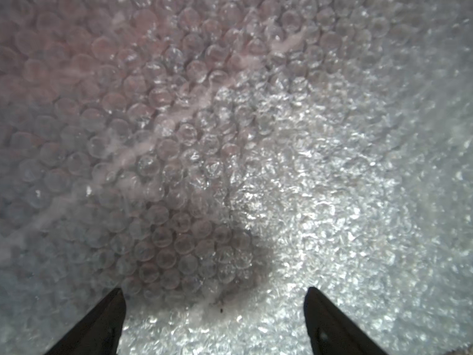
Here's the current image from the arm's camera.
in-plane offset from the gripper's centerline to the bubble wrap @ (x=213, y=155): 0.0 cm left; 5.2 cm up
lens-to-bubble wrap distance: 10.2 cm
